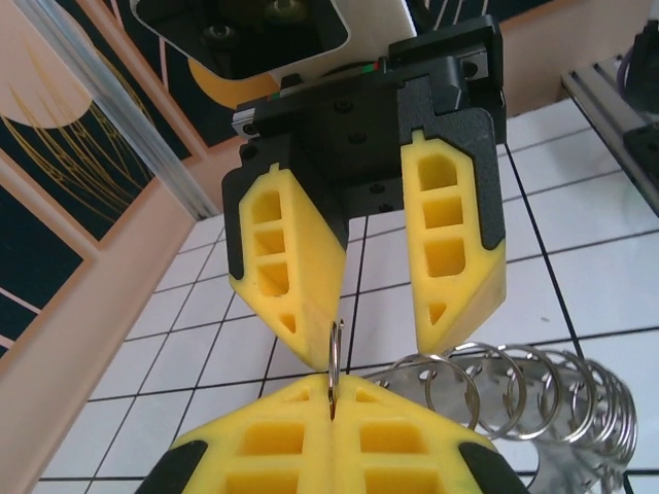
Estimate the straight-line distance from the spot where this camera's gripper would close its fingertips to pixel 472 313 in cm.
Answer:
4.7

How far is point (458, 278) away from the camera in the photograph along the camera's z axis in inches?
4.28

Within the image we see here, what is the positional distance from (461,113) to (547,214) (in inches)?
14.60

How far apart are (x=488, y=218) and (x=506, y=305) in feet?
0.98

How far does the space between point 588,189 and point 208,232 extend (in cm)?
62.1

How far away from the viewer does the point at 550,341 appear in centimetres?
33.0

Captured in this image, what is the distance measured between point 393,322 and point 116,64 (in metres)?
0.68

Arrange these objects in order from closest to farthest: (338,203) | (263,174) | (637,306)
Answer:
(263,174) → (338,203) → (637,306)

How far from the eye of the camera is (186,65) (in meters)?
0.71

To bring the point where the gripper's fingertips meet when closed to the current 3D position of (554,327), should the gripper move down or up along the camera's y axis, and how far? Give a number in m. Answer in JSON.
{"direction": "down", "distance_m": 0.031}

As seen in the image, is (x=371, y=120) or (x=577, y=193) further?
(x=577, y=193)

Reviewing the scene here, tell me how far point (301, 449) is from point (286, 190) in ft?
0.27

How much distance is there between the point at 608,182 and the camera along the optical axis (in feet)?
1.39

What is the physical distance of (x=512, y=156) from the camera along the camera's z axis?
53.0 centimetres

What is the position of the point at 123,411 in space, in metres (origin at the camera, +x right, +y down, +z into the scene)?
(-0.259, 0.205, 0.510)

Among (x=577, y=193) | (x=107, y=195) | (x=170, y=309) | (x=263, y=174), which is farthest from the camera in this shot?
(x=107, y=195)

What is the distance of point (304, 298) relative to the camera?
4.88 inches

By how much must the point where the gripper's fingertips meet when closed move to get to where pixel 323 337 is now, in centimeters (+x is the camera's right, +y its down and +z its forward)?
(-0.3, -0.6, 3.8)

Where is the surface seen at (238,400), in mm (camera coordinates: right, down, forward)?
(-96, 163, 437)

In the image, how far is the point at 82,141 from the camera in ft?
2.30

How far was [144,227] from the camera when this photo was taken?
77.9 cm

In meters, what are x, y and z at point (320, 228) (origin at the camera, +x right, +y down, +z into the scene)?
(-0.003, -0.008, 0.151)

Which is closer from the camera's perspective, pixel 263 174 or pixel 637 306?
pixel 263 174

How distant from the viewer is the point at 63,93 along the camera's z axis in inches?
27.12

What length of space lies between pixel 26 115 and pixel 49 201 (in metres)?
0.14

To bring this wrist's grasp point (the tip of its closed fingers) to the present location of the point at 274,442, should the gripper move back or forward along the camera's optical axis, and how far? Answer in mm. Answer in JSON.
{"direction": "back", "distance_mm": 20}

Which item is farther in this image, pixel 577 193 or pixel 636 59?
pixel 577 193
